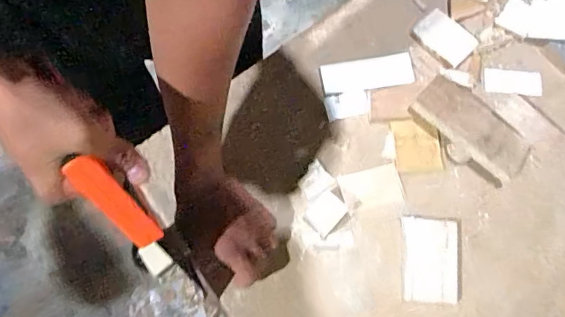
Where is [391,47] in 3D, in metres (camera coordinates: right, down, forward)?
(0.152, -0.155, 0.638)

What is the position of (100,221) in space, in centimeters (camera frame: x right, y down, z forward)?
(-52.9, 18.4, 134.6)

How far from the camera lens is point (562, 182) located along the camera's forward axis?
56.4cm

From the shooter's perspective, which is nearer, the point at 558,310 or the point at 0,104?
the point at 0,104

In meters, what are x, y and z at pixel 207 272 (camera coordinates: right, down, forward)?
(-0.089, 0.136, 0.546)

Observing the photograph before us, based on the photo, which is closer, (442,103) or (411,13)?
(442,103)

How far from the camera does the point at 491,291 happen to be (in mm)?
537

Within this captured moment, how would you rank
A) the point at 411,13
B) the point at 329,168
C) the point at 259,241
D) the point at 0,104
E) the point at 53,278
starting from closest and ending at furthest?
the point at 0,104 < the point at 259,241 < the point at 329,168 < the point at 411,13 < the point at 53,278

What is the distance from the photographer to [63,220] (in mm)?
1338

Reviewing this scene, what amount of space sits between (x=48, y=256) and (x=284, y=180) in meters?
1.018

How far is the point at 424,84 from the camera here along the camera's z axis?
2.017ft

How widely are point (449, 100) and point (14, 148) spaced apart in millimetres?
476

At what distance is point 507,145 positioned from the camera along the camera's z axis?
571 mm

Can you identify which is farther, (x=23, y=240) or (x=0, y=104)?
(x=23, y=240)

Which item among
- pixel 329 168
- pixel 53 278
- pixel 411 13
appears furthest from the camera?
pixel 53 278

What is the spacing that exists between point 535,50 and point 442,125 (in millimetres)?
193

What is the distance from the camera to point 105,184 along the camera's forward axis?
343 millimetres

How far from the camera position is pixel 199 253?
1.742 feet

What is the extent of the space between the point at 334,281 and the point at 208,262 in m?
0.152

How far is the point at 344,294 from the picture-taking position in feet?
1.765

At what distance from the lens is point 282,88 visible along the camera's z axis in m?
0.622

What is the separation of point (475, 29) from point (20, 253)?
1299 mm

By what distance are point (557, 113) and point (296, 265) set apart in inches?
15.62
